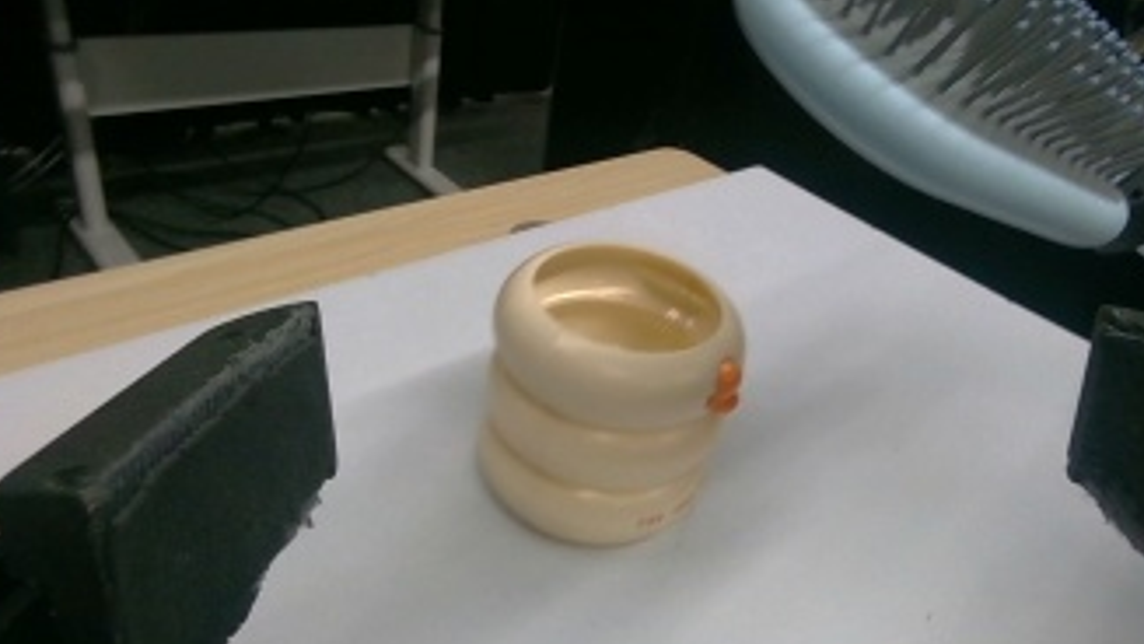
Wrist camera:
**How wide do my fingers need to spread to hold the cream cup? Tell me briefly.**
0.095 metres or so.

